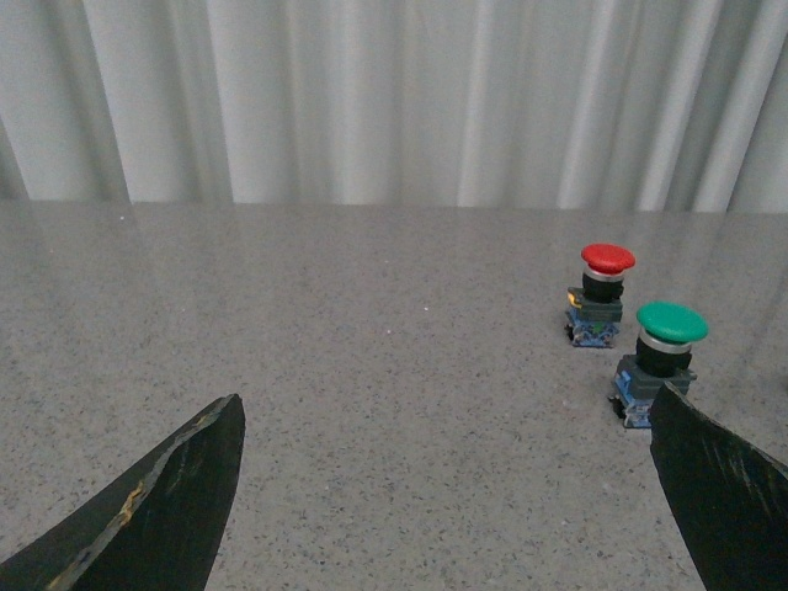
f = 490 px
What direction, left or right, puts the gripper in line with the red button?
Right
Sideways adjustment for the green-capped push-button?
Right 15 centimetres
If the hand keeps moving straight where it points, how far until the fingertips are level with the red button?
24 centimetres
Approach-axis distance from fingertips to the green-capped push-button, please.
16 centimetres
